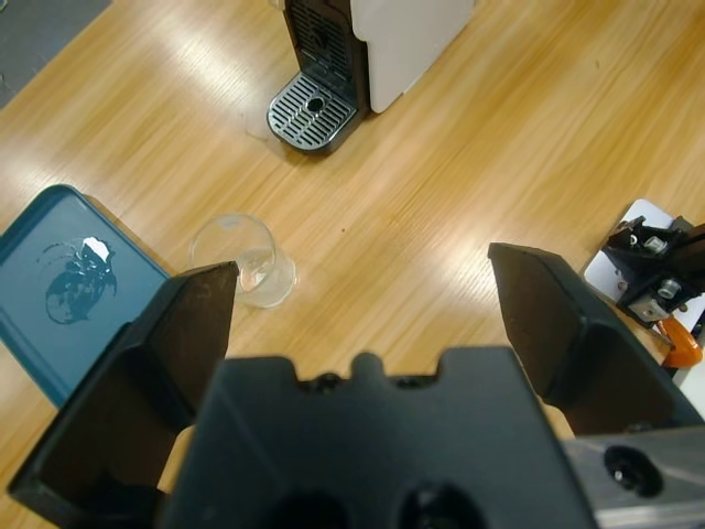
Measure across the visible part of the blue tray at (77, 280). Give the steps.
Physical span ~ 17.5 cm
Edges: (8, 346), (115, 226)
Span in pixels = sqrt((115 - 8)**2 + (346 - 226)**2) = 161 px
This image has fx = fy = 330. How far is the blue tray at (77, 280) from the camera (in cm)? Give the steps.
Depth = focal length * physical span / span in pixels = 330 * 17.5 / 161 = 35.9 cm
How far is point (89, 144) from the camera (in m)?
0.390
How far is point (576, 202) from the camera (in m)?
0.340
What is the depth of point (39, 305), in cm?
35.4
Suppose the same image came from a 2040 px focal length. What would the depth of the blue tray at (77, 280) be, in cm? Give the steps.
Depth = focal length * physical span / span in pixels = 2040 * 17.5 / 161 = 221.7 cm
